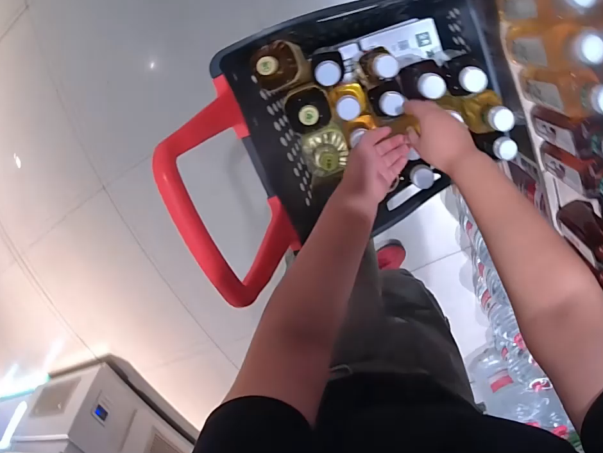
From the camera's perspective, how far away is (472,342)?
1543 mm

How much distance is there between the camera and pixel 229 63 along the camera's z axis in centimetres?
56.6

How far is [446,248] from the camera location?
1329 millimetres

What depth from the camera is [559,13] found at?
0.41 meters

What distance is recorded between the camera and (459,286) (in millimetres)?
1390

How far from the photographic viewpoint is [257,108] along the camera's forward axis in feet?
2.10

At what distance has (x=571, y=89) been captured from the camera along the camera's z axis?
454mm

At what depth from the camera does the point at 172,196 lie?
0.40 metres

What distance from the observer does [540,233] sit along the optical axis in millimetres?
323

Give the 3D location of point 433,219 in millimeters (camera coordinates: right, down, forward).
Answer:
(440, -21, 1271)
